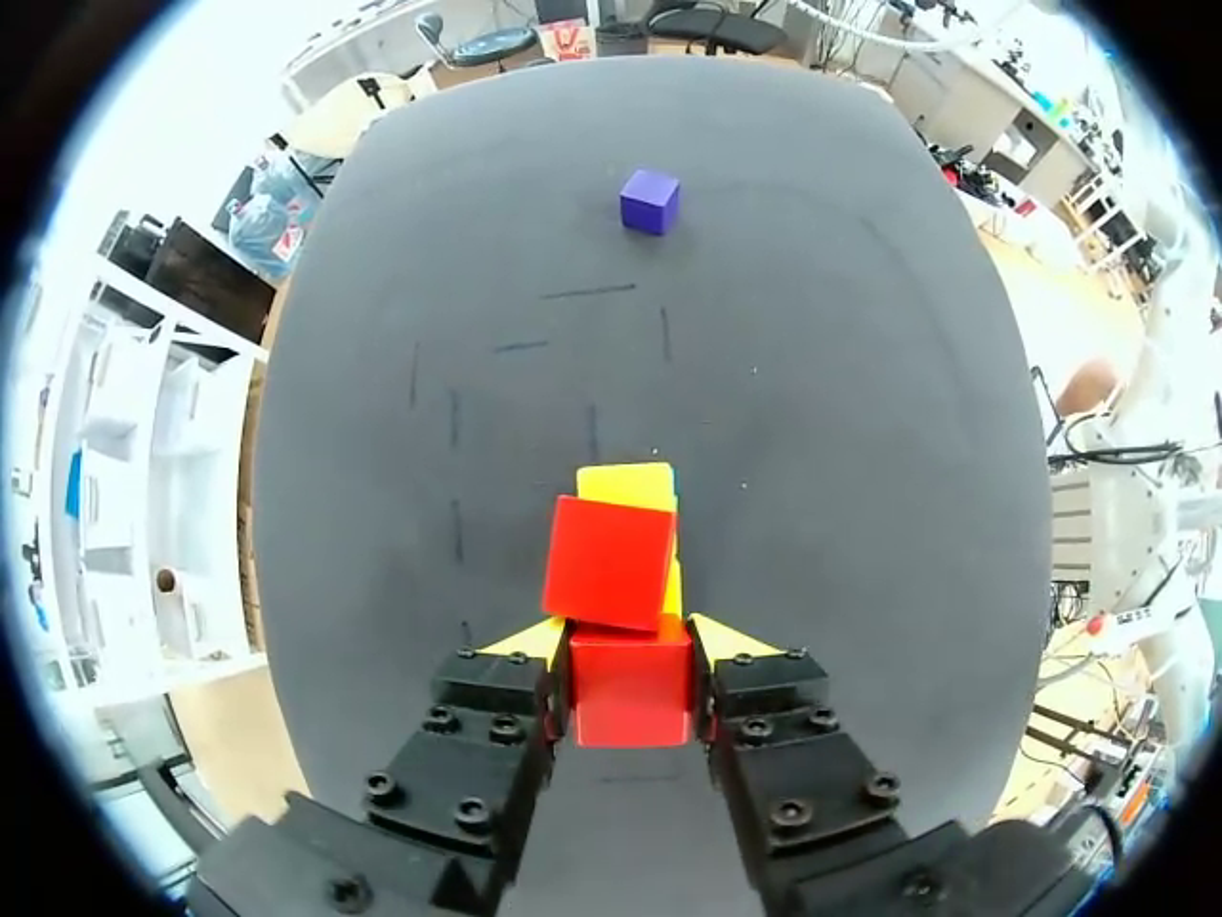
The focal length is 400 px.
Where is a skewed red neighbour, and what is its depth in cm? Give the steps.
Pixel: (611, 562)
Endpoints: (599, 625), (617, 502)
Apparent size = sqrt((617 - 599)^2 + (625 - 502)^2) = 124 px
True size: about 3.1 cm
Depth = focal length * true size / apparent size = 400 * 3.1 / 124 = 10.0 cm
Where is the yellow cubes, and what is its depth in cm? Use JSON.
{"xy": [627, 486], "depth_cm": 13.1}
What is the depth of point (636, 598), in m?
0.095
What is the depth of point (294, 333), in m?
0.246
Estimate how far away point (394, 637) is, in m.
0.209
